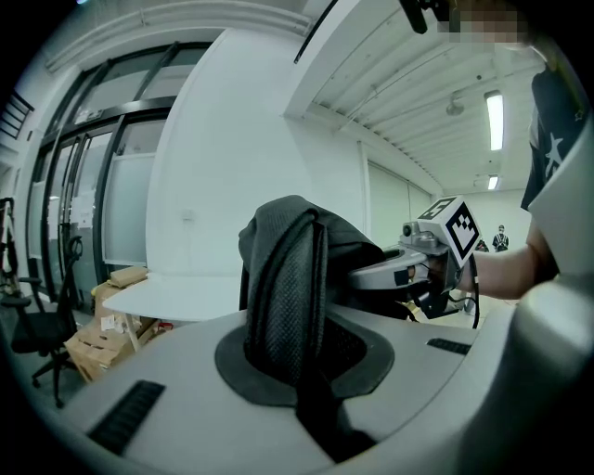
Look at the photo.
the spot at (227, 281) to the spot at (200, 214) dist (cm): 62
farther one between the spot at (389, 189) and the spot at (320, 166): spot at (389, 189)
extra depth of the spot at (343, 126) over the spot at (200, 214) (cm): 41
the spot at (380, 207) distance from lens (cm): 222
lens-to-spot at (227, 281) distance (cm): 112
depth at the spot at (376, 213) (cm): 216
